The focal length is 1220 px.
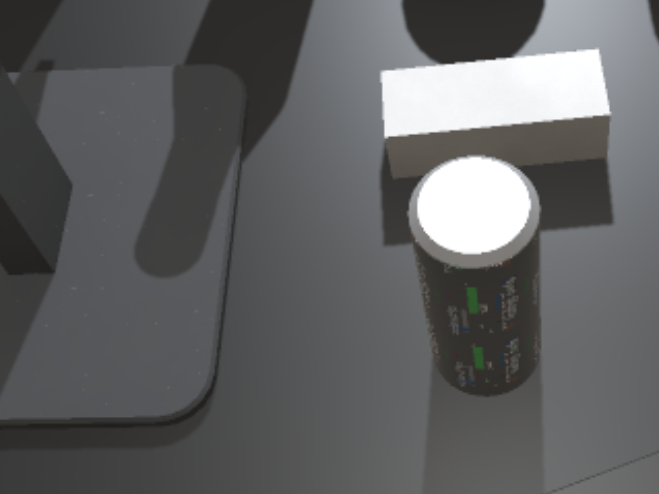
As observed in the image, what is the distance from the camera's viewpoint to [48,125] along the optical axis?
2.294 feet

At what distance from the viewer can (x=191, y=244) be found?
0.644 metres

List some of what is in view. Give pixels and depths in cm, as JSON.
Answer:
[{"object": "can", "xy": [480, 271], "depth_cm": 47.8}, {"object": "block", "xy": [496, 112], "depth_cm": 62.3}]

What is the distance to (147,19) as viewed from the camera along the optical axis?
2.438 ft

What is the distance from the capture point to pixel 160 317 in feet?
2.049

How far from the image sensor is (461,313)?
51.1 cm

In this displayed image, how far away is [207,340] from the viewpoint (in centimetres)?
61.4

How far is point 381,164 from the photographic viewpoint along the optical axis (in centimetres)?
66.4
